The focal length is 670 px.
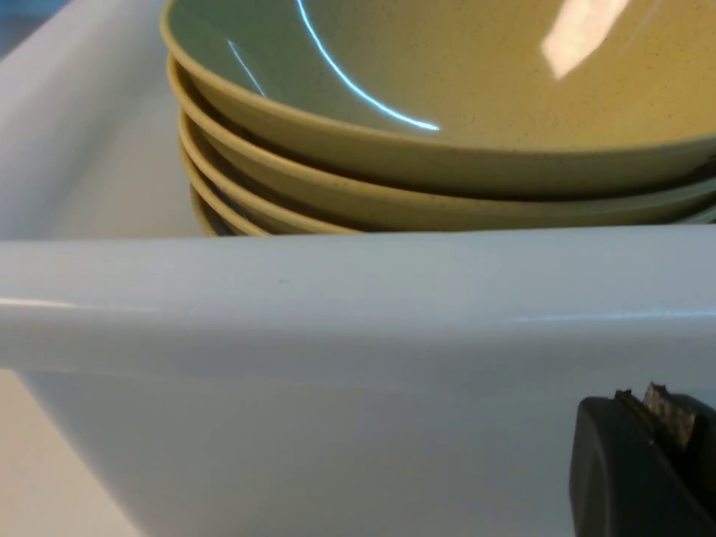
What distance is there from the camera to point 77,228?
22.1 cm

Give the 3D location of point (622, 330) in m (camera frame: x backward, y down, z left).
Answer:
(-0.098, 0.009, -0.039)

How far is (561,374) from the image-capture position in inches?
4.01

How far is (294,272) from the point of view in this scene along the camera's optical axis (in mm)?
108

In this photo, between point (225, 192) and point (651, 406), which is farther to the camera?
point (225, 192)

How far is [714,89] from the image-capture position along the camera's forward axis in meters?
0.251

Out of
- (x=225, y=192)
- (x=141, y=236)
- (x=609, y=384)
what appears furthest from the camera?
(x=141, y=236)

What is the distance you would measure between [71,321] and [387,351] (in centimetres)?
4.9

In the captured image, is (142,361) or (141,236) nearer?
(142,361)

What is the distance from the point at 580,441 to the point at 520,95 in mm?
239

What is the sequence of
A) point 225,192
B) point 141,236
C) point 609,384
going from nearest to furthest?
point 609,384 < point 225,192 < point 141,236

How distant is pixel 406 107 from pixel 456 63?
3.3 cm

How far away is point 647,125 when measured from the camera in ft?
0.893

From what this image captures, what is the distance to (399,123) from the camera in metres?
0.328

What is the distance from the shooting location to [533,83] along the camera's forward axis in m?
0.320

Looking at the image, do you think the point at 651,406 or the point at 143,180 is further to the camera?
the point at 143,180

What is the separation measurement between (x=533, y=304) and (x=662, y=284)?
2.1 cm

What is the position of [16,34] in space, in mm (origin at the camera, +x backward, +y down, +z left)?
(-697, -236, 344)

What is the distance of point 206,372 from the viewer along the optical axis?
10.8cm

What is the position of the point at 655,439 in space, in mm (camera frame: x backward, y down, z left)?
(-99, 25, -44)

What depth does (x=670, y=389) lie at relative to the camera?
0.104 m

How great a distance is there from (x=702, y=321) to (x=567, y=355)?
0.066ft

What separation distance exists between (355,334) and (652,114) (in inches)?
8.75
